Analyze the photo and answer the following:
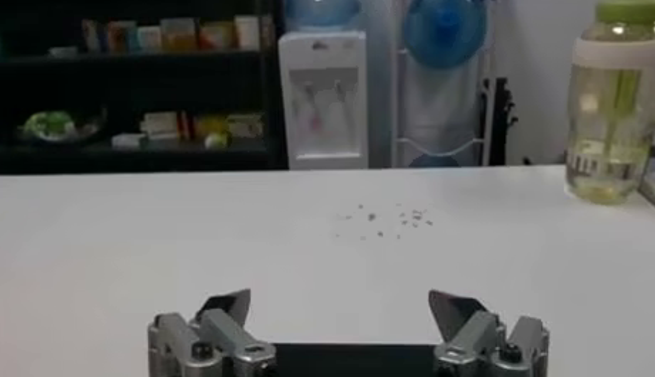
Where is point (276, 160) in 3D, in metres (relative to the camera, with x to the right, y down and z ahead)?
(-0.206, -0.115, 1.913)

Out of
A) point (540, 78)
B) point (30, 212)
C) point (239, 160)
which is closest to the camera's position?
point (30, 212)

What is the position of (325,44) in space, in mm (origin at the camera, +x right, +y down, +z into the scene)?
(-8, -469, 1543)

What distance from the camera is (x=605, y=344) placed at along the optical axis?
0.361m

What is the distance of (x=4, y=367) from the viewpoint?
1.213 ft

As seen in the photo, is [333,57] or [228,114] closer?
[333,57]

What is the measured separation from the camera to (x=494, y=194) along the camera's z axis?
611mm

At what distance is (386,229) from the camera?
21.35 inches

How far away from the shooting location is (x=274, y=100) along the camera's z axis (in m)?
1.949

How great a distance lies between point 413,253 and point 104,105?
2010 mm

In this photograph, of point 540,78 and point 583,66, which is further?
point 540,78

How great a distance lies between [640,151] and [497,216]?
0.564 ft

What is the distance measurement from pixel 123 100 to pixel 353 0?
1148 millimetres

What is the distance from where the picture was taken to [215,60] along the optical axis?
78.21 inches

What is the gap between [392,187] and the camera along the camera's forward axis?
64.8cm

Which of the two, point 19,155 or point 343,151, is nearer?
point 343,151

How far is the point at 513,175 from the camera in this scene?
2.160 ft

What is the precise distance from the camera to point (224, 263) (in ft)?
1.621

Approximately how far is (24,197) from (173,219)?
0.900 ft

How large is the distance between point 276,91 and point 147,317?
1613mm

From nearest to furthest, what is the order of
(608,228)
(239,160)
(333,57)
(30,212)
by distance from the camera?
(608,228), (30,212), (333,57), (239,160)

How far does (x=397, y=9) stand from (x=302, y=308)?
4.506 ft

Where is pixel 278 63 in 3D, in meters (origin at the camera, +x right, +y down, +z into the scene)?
(-0.195, -0.493, 1.859)
